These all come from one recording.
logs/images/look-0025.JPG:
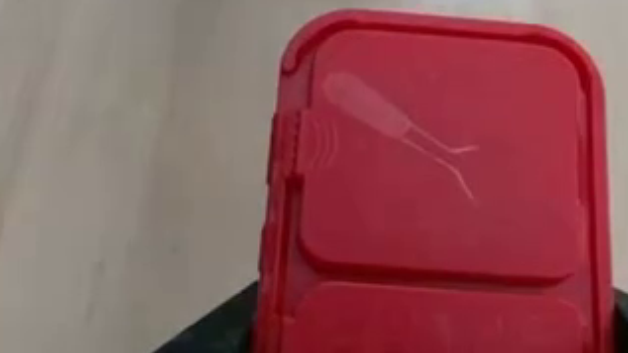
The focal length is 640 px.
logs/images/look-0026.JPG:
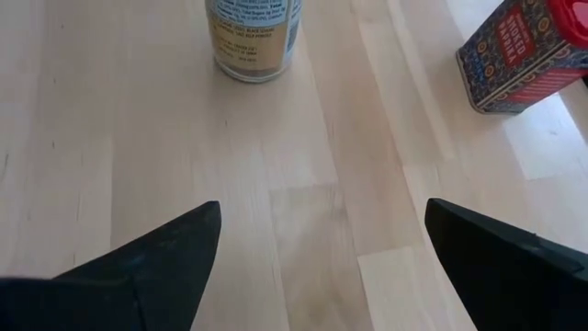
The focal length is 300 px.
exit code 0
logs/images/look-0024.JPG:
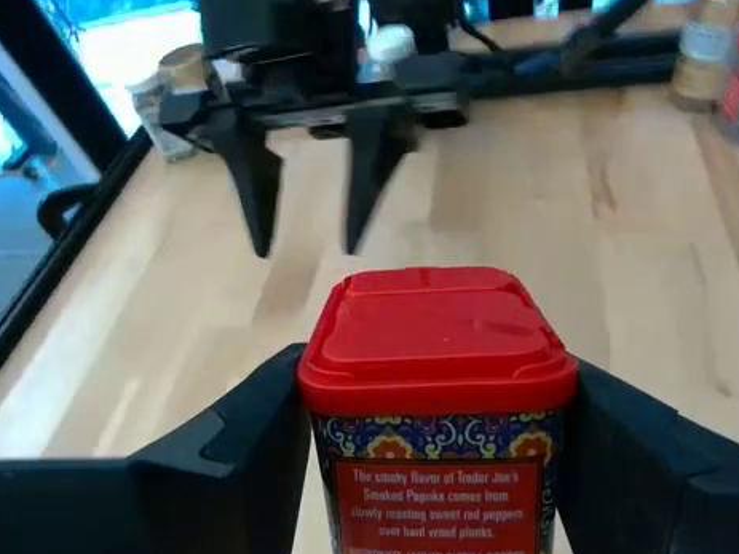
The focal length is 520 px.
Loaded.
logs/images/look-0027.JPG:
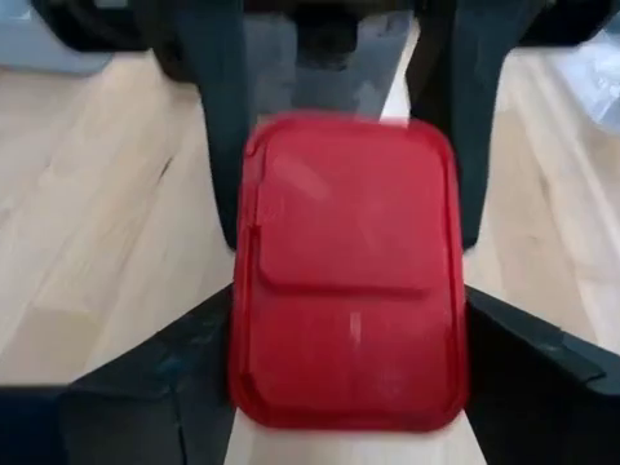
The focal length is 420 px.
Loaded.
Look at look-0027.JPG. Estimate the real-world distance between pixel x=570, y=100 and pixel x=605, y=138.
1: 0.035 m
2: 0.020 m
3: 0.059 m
3
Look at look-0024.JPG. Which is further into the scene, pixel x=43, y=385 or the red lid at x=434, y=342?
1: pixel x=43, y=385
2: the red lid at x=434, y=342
1
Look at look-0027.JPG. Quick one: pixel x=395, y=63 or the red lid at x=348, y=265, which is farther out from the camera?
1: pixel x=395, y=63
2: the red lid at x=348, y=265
1
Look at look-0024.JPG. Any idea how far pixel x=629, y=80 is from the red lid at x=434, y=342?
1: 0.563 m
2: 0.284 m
1
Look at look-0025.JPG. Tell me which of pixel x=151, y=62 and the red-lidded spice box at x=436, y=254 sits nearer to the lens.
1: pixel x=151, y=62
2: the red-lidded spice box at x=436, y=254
2
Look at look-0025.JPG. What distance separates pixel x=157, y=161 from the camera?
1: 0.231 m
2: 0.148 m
1
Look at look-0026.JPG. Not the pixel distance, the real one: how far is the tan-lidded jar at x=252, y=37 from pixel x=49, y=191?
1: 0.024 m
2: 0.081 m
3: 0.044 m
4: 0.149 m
4
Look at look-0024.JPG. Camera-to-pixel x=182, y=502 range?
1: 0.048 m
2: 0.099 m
1
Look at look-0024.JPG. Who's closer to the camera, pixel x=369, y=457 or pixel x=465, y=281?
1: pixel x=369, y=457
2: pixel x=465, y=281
1
